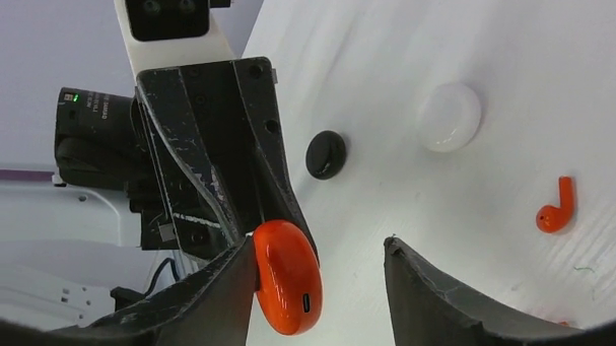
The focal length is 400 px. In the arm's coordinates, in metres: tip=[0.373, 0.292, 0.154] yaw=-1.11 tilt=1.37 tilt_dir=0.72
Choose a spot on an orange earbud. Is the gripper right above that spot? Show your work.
Orange earbud: at (289, 294)
Going straight down, the gripper lands at: (509, 281)
Offset right in the image: about -0.012 m
Offset up in the image: about -0.017 m
Image right, in the arm's axes = (cos(yaw), sin(yaw)) = (cos(-1.11), sin(-1.11)) = (0.445, -0.896)
Image up, in the arm's axes = (-sin(yaw), cos(yaw)) = (0.896, 0.445)
Move = offset right * image right + offset up * image up = -0.012 * (0.445, -0.896) + (-0.017) * (0.896, 0.445) = (-0.021, 0.003) m
Target = tip + move = (0.373, 0.292) + (-0.021, 0.003) = (0.352, 0.295) m
Distance to move = sqrt((-0.021)^2 + 0.003^2) = 0.021 m
Lined up (within 0.02 m)? 0.021 >= 0.02, so no
